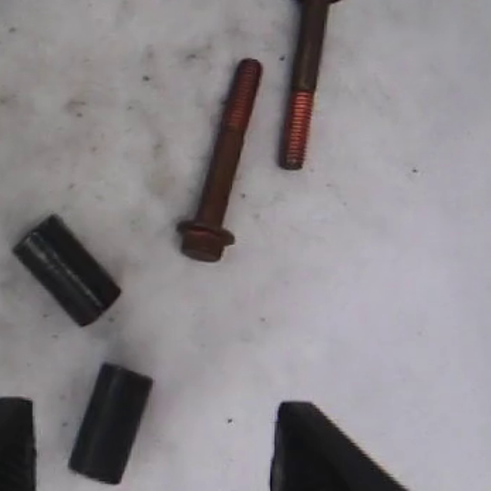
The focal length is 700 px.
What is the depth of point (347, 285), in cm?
26.1
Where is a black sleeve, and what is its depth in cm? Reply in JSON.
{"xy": [112, 423], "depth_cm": 21.4}
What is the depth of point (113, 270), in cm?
23.4
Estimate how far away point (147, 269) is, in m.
0.24
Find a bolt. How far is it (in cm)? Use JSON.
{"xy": [218, 159], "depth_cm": 23.9}
